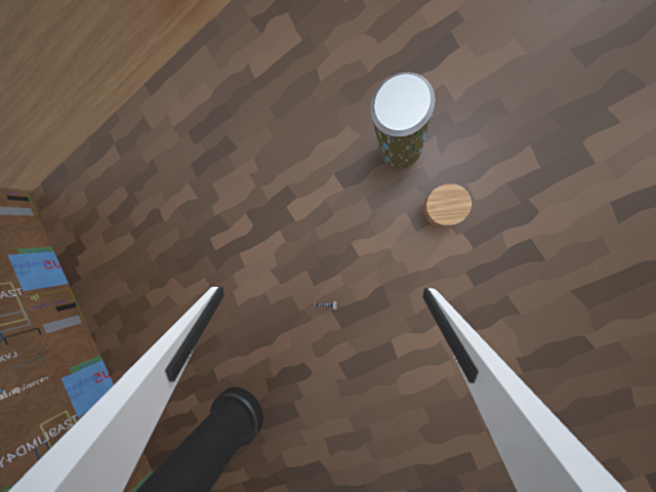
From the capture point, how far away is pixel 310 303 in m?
0.40

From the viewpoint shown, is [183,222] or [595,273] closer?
[595,273]

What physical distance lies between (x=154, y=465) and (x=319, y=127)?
2.259 feet

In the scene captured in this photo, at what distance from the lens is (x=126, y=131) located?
0.47m

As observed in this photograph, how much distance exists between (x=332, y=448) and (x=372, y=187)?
1.310 feet

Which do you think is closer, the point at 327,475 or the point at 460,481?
the point at 460,481

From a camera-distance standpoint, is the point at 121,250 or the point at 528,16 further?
the point at 121,250

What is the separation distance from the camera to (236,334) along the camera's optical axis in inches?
17.16

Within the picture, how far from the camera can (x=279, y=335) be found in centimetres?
41.5

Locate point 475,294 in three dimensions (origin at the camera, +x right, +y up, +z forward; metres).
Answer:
(0.189, -0.063, 0.336)

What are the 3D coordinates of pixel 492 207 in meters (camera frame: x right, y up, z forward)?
(0.204, 0.048, 0.324)

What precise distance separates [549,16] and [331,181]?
30.9 cm

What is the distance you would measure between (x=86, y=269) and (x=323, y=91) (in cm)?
56.1

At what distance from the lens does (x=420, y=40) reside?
1.095ft

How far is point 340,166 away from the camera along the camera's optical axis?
37.1cm

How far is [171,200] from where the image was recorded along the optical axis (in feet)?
1.49

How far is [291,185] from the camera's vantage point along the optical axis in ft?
1.29

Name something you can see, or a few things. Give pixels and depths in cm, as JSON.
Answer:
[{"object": "cylinder", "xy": [447, 205], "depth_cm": 29.3}, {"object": "bolt", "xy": [328, 304], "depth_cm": 38.1}, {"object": "can", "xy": [402, 117], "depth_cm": 22.0}]
